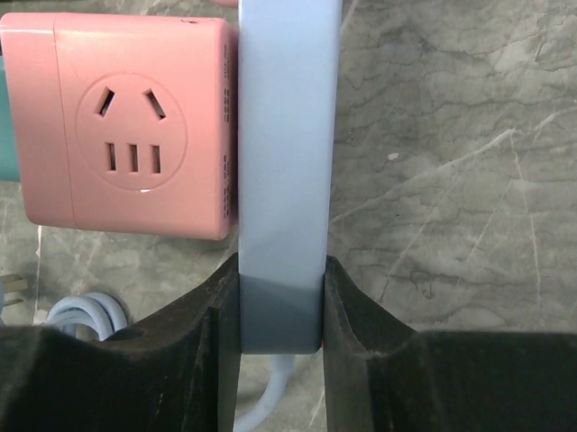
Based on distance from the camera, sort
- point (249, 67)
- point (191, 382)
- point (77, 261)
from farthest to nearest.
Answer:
point (77, 261) > point (249, 67) > point (191, 382)

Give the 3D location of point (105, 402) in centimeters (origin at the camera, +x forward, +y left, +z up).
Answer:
(4.4, 2.0, -2.1)

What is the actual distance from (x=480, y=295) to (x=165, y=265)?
157 millimetres

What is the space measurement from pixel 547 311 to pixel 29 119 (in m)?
0.187

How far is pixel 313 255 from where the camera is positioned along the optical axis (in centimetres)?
11.8

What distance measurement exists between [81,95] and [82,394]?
0.088 metres

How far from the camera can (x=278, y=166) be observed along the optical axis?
0.363 ft

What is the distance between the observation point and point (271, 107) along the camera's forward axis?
106mm

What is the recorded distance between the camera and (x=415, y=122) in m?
0.163

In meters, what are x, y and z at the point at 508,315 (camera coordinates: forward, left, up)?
(0.153, -0.088, -0.040)

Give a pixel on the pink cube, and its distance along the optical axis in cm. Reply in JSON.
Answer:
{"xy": [127, 126], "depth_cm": 10.4}

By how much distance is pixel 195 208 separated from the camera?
0.356 ft

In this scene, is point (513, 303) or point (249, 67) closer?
point (249, 67)

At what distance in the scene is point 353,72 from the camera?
0.564 ft

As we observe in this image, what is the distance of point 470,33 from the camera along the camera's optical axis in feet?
0.504

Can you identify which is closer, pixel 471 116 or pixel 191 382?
pixel 191 382

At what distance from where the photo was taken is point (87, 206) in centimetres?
11.2

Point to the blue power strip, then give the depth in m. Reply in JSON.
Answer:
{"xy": [285, 135], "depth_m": 0.108}

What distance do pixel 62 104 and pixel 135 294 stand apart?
0.143m
